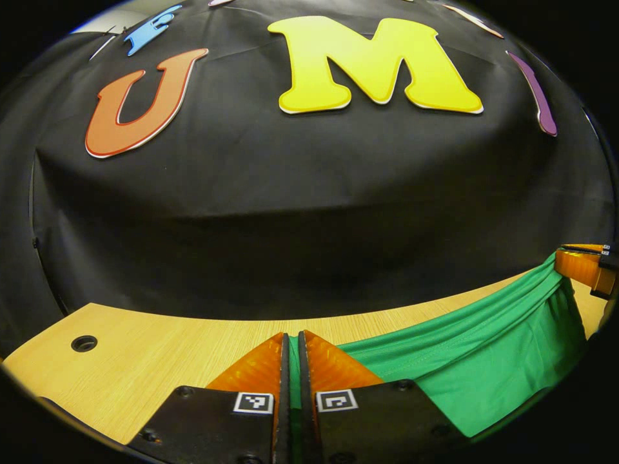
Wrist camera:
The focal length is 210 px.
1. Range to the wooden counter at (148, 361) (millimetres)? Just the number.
141
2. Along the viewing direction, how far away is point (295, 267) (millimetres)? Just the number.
282
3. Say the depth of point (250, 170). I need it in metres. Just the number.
0.250
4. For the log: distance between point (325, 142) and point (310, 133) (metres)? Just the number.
0.025
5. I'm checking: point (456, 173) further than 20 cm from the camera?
Yes.
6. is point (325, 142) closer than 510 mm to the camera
Yes.
